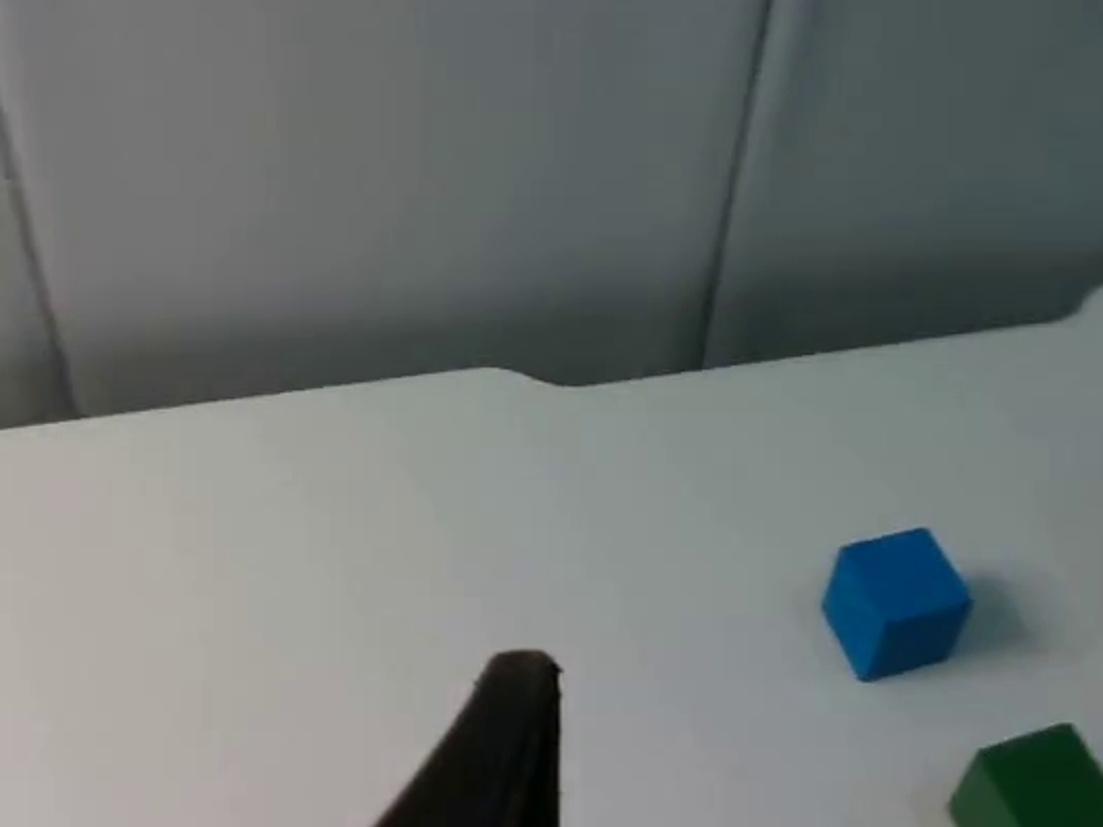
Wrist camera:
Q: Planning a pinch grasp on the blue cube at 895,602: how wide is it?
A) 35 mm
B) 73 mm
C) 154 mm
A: B
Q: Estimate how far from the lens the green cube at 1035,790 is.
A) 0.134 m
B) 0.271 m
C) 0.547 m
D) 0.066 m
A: C
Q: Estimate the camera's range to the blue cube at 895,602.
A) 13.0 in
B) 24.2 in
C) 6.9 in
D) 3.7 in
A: B
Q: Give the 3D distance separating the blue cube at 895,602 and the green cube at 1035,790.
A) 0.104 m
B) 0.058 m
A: A
